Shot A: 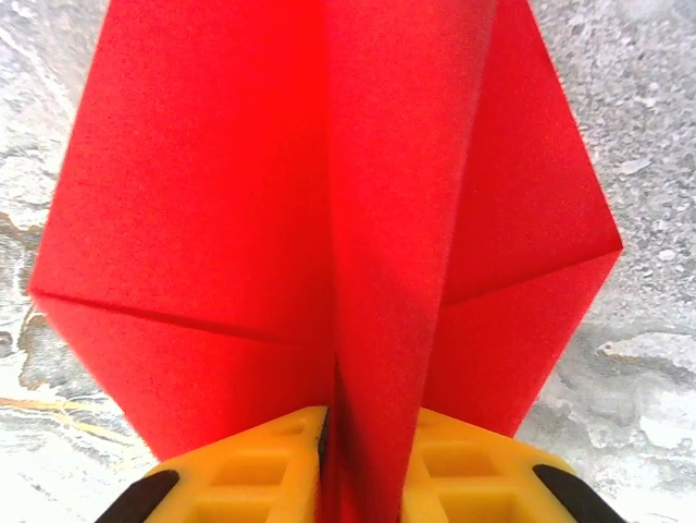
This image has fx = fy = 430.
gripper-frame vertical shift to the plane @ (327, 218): up 0.042m
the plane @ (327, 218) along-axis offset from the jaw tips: 0.015m
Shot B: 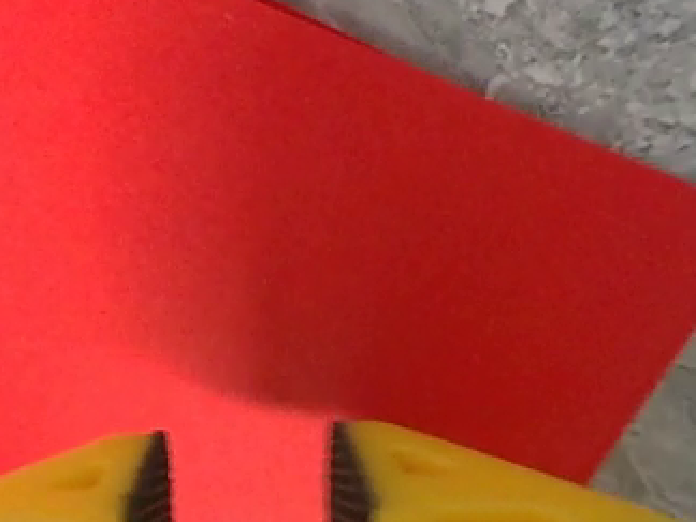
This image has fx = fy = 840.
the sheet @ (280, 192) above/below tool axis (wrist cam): up 0.026m
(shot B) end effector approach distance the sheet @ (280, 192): 0.016m
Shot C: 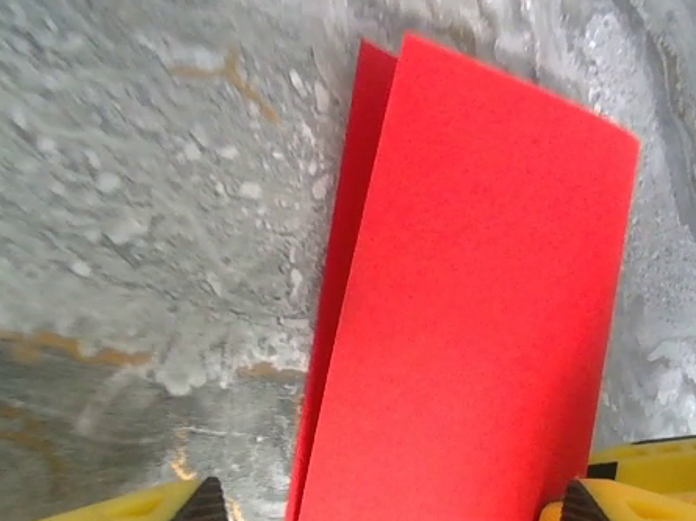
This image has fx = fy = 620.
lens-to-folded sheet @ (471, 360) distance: 0.138m
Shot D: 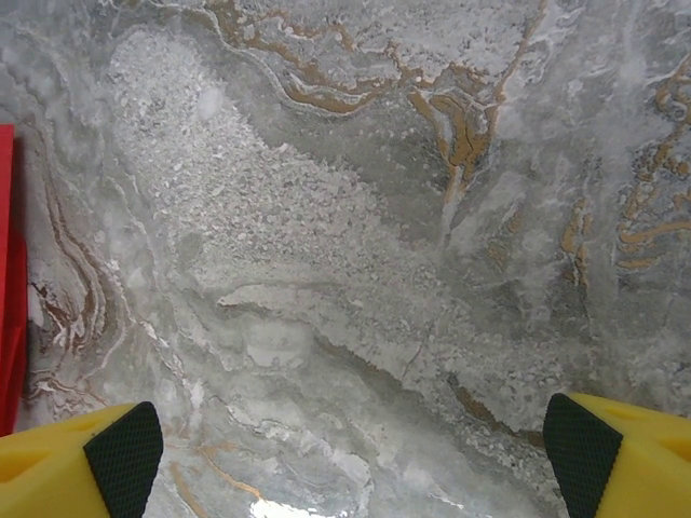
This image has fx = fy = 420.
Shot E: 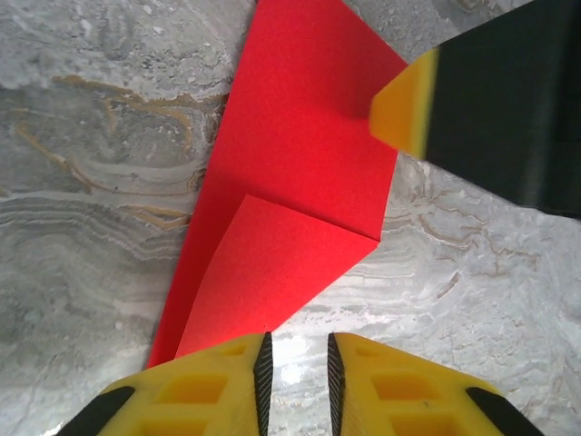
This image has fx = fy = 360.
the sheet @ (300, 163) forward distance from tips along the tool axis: 0.080m
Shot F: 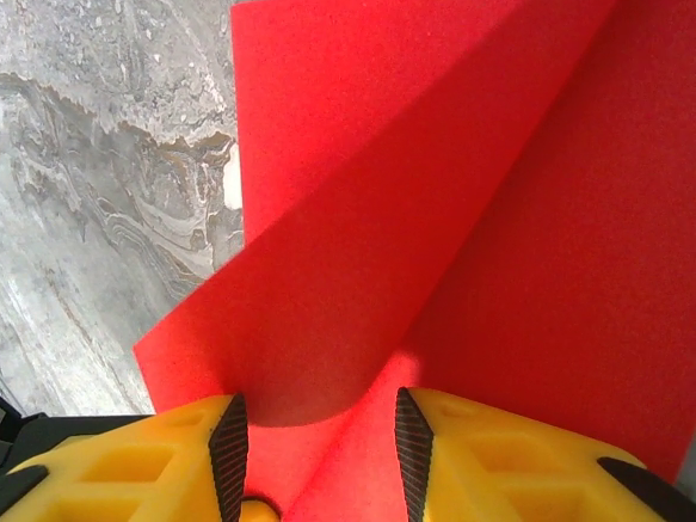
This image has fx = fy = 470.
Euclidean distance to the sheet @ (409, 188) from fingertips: 0.049m
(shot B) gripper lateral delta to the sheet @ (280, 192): right 0.004m
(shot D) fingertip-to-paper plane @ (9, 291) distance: 0.181m
